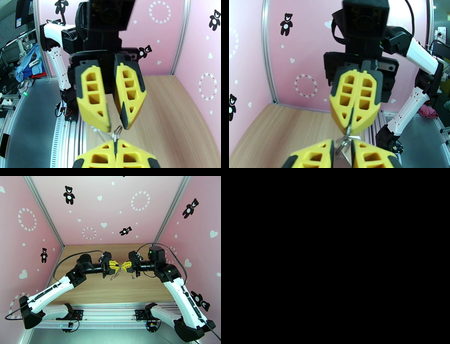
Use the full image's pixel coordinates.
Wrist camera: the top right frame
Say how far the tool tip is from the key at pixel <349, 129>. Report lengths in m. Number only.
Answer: 0.014
